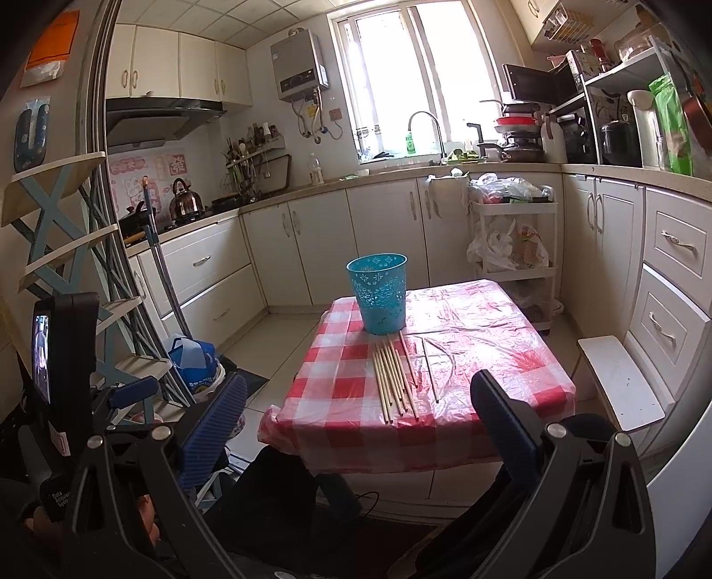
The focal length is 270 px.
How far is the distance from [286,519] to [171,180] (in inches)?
84.72

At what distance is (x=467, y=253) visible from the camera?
110.1 cm

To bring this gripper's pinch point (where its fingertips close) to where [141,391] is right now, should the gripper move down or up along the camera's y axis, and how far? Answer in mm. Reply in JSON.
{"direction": "down", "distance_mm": 49}

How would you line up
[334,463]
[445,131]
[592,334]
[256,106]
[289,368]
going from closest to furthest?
[334,463]
[592,334]
[289,368]
[445,131]
[256,106]

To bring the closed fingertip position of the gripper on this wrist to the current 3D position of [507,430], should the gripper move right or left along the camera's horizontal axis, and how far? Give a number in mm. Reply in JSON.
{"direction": "right", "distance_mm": 54}

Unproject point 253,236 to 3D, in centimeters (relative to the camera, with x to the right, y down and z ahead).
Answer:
(-67.2, -40.1, 165.0)

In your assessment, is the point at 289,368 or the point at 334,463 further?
the point at 289,368

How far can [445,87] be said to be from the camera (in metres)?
1.42

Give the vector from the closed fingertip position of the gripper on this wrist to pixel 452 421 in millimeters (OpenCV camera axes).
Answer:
(137, 142, 225)

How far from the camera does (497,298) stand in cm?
65.9

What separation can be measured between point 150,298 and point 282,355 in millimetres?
756

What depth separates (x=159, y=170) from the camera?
1425 millimetres

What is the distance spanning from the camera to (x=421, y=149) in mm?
1626

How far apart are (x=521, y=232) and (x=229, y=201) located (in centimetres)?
183.4

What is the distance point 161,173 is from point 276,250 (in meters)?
1.11

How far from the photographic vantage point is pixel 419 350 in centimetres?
53.9

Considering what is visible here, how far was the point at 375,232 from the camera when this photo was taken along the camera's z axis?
1.41m

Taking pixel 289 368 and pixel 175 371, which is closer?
pixel 175 371

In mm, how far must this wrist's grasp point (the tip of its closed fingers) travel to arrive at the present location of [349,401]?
337

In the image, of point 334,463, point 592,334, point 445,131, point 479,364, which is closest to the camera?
point 334,463

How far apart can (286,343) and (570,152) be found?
192.1 cm

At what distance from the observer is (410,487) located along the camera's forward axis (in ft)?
2.08

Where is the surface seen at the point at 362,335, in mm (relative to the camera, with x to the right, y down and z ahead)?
(11, 86, 632)

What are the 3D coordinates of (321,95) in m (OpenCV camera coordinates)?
(-0.263, -1.476, 1.589)

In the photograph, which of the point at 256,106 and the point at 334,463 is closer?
the point at 334,463

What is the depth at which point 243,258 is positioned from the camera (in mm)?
1660

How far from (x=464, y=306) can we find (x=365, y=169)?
4.784 ft
